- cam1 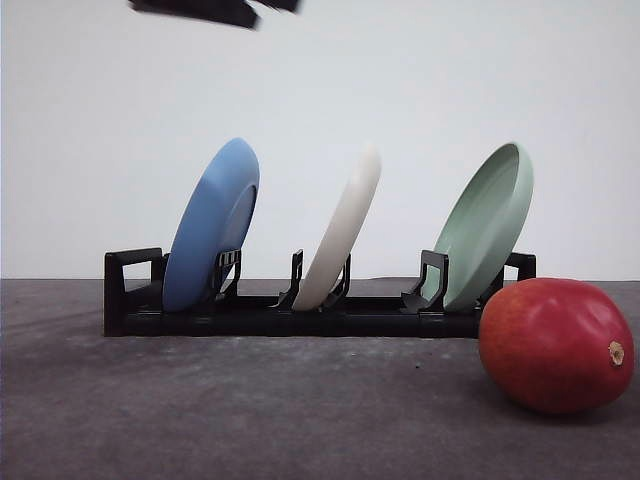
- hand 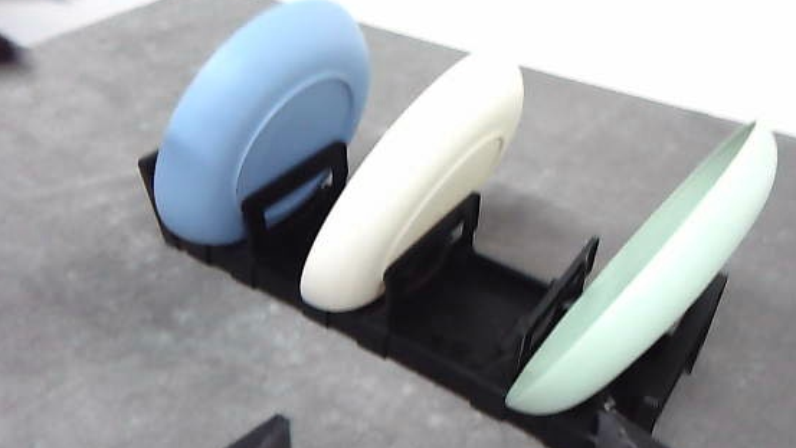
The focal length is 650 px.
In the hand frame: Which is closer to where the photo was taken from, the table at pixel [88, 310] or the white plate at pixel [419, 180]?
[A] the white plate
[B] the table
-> A
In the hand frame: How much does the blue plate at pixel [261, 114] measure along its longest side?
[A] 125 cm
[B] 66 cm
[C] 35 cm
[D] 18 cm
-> D
